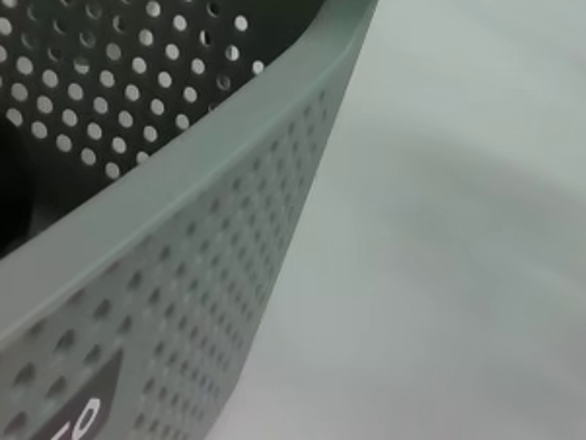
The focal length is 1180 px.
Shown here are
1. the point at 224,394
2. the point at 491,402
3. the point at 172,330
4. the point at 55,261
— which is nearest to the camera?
the point at 55,261

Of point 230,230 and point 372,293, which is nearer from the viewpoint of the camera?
point 230,230

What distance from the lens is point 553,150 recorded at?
0.575 meters

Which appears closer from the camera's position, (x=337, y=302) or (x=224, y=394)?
(x=224, y=394)

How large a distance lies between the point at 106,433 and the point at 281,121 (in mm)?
70

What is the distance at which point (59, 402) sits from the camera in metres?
0.202

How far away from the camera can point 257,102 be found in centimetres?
21.8

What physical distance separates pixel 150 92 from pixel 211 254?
0.468 feet

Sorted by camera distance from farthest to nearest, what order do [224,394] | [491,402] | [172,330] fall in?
[491,402], [224,394], [172,330]

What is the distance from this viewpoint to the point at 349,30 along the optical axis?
247 mm

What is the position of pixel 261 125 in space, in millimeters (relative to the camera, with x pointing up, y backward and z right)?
(17, -211, -6)

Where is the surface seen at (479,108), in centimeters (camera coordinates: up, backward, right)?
(5.6, -59.1, 9.4)

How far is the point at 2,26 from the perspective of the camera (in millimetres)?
397

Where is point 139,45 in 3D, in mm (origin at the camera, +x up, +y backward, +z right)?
(55, -375, -48)

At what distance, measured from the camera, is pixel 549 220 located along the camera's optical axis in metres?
0.520

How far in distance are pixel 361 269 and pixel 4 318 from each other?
306mm

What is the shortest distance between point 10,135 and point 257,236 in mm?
132

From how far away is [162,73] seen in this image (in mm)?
376

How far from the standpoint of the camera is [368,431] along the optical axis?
385mm

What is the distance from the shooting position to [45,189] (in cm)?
41.4

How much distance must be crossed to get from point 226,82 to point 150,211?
0.191m

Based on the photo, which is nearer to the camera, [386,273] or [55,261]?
[55,261]

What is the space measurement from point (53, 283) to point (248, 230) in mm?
111
